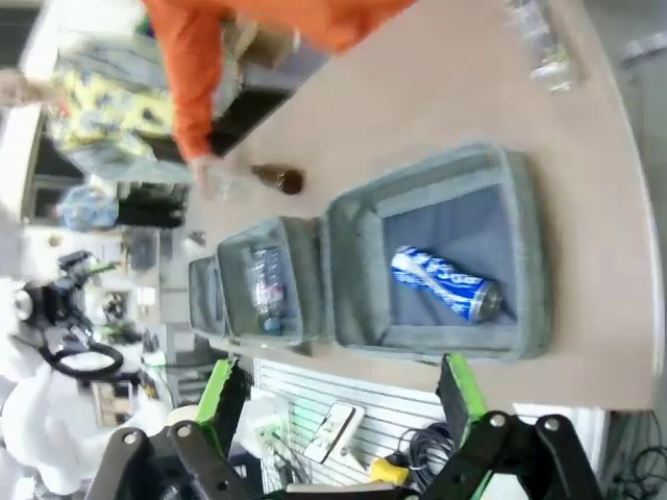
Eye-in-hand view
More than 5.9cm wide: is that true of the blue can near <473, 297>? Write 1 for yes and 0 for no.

0

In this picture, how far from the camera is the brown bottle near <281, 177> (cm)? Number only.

72.0

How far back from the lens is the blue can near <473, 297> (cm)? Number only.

39.0

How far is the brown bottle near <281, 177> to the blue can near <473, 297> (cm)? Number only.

46.3

